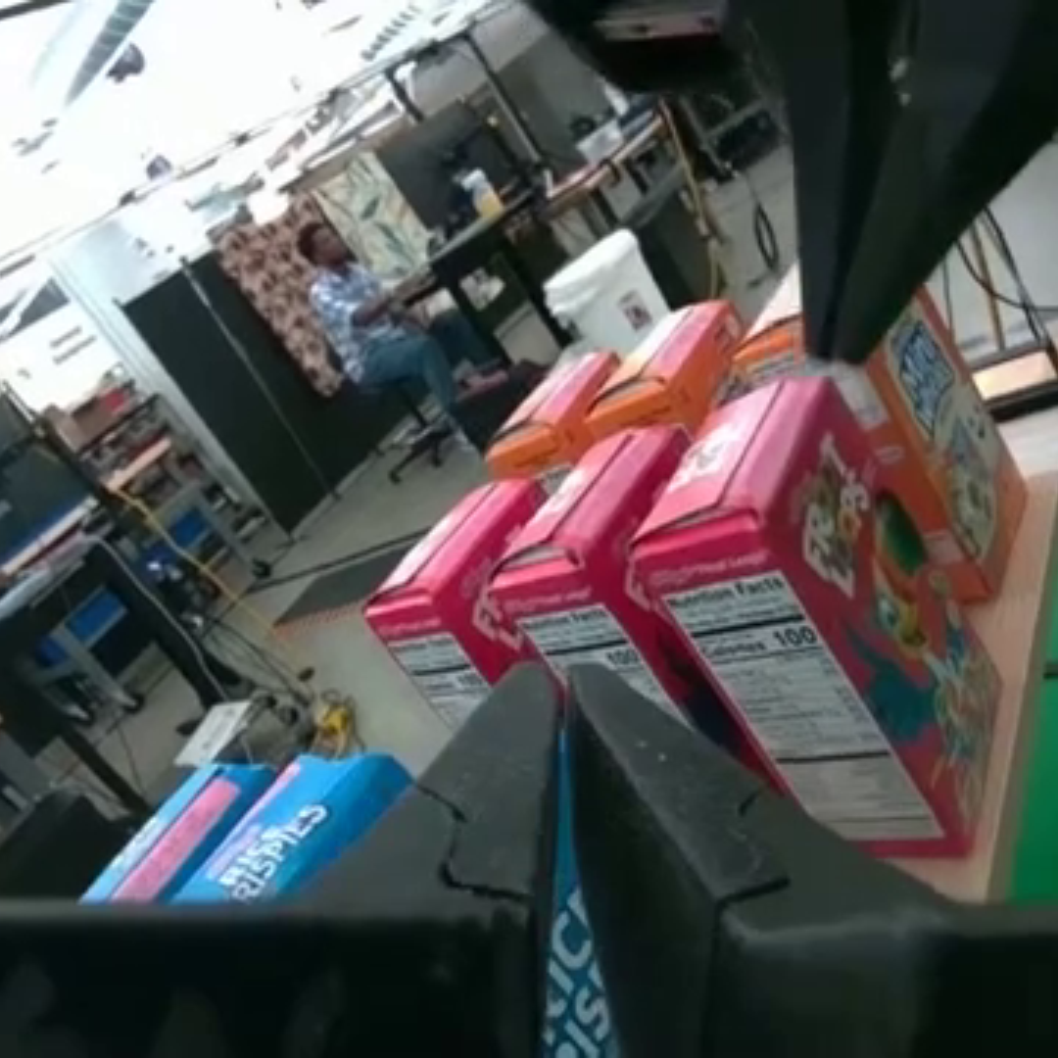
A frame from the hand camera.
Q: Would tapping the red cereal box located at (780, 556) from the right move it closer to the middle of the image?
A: Yes
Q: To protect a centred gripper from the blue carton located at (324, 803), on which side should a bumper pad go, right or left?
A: Left
